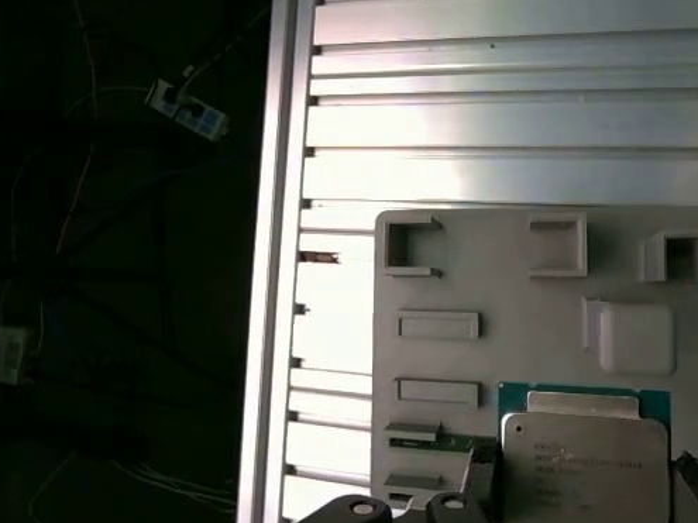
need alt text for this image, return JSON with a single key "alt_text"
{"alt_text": "Robot wrist view of a processor on a grey slotted plate, resting on a ribbed metal surface beside a dark area with cables."}

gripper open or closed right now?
Can't tell, only partly in view

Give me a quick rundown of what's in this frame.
A grey plate with raised slots and holders sits on a ribbed, silvery metal surface, with a metal-lidded processor at the lower right and black gripper parts along the bottom edge. To the left, past the edge of the surface, it's very dark, with loose cables and what looks like a power strip.

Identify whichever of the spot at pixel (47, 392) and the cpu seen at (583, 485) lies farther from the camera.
the spot at pixel (47, 392)

